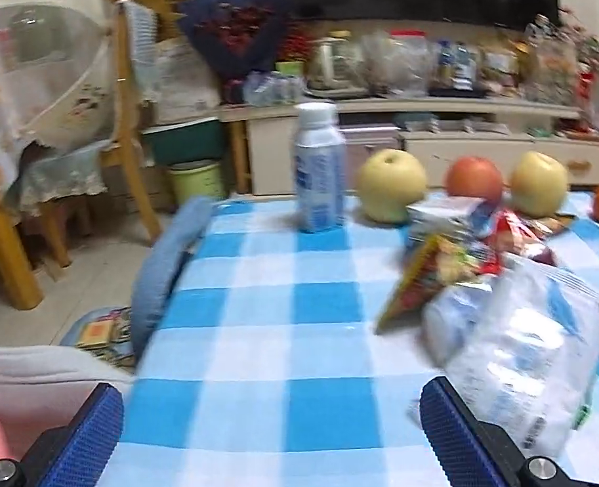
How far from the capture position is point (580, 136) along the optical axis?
53.78 inches

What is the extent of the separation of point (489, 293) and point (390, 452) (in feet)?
0.43

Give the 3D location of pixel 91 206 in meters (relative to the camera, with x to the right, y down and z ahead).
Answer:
(-0.951, -0.186, 1.673)

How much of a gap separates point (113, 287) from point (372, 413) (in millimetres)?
1212

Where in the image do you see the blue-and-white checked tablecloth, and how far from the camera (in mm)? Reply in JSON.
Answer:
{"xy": [277, 326], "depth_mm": 299}

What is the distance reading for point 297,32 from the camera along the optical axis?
143.1 centimetres

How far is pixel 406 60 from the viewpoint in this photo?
1267 mm

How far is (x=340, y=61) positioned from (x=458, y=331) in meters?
1.34

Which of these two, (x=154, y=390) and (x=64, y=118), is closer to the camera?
(x=154, y=390)

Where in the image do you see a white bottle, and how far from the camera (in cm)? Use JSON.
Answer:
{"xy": [319, 165], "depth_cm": 40.5}

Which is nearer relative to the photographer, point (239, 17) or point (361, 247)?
point (361, 247)

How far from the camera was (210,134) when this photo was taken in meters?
1.44

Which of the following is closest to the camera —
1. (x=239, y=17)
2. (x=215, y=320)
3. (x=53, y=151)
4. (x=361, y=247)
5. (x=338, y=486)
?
(x=338, y=486)

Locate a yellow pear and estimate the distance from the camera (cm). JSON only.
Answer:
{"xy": [390, 176], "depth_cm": 41.7}

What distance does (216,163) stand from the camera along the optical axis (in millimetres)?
1502

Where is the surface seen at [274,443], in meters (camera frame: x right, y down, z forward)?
(-0.013, 0.111, 0.204)

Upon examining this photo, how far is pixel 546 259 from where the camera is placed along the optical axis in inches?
10.85

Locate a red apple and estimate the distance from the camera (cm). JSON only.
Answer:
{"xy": [474, 178], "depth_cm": 42.2}

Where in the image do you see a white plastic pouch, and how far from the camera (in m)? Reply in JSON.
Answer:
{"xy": [533, 346], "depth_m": 0.203}

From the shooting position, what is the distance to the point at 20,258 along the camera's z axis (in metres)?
1.09

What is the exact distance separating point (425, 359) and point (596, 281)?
0.714 ft

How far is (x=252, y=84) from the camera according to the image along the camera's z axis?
4.297 feet

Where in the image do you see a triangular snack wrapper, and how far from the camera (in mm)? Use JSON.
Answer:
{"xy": [421, 274], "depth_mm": 262}
